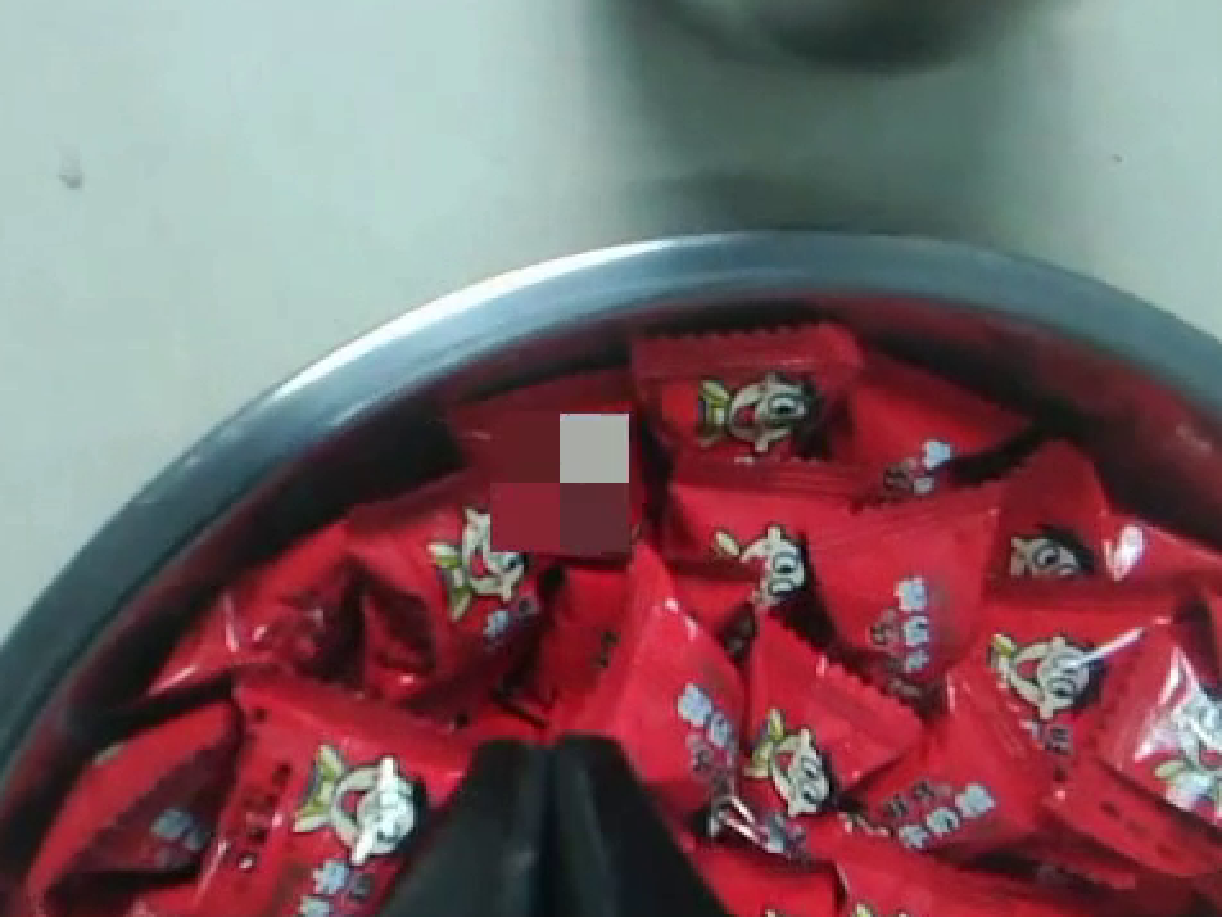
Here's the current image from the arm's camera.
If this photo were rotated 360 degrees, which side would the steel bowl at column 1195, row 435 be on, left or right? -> Right.
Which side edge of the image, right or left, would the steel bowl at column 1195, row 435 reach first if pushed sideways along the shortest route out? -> Right.
